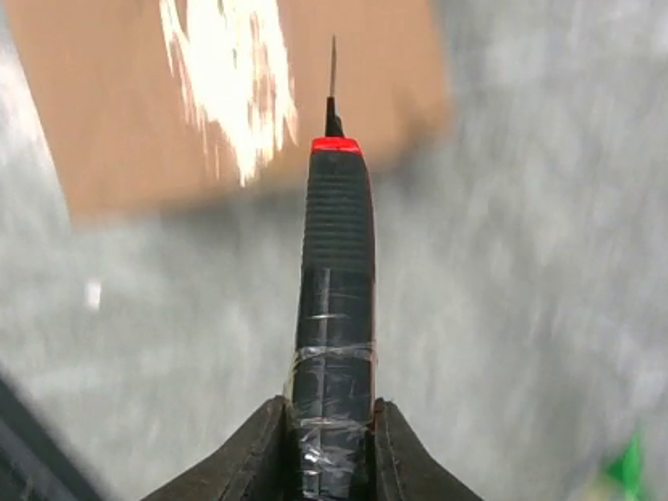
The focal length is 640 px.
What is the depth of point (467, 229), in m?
0.377
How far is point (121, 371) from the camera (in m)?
0.380
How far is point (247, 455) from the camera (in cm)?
10.9
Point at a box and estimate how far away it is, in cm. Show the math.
Position in the image: (176, 68)
Edge pixels: (31, 88), (438, 42)
Size in the image = √((438 - 31)² + (88 - 42)²) = 410 px
Real size ≈ 16.2 cm
Depth = focal length · real size / size in the image = 640 · 16.2 / 410 = 25.3 cm
